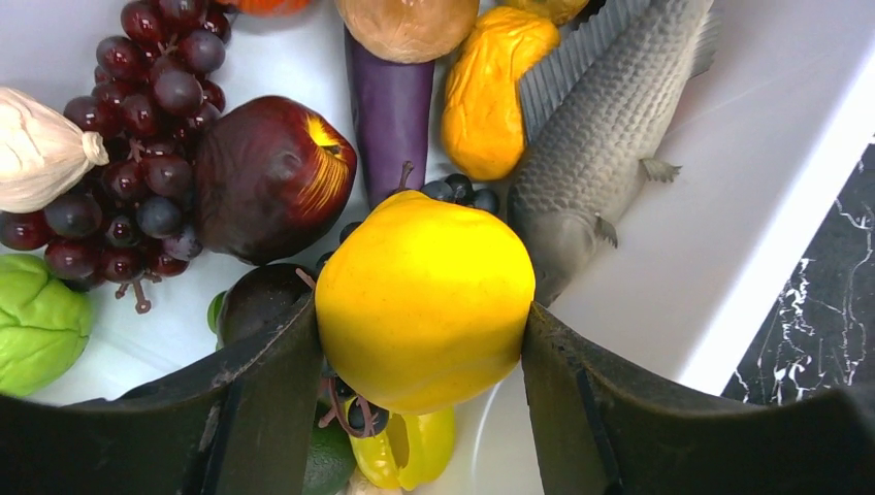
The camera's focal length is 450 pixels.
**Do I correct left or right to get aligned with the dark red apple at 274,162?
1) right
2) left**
2)

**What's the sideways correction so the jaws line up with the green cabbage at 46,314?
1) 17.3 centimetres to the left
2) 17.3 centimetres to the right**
1)

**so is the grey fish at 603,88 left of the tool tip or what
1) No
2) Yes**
1)

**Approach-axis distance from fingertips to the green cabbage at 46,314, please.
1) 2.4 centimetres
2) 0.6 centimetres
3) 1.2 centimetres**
1)

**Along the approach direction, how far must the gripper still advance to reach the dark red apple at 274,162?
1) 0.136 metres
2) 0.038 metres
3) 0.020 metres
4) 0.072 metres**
4)

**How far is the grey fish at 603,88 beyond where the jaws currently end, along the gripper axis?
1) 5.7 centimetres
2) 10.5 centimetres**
2)

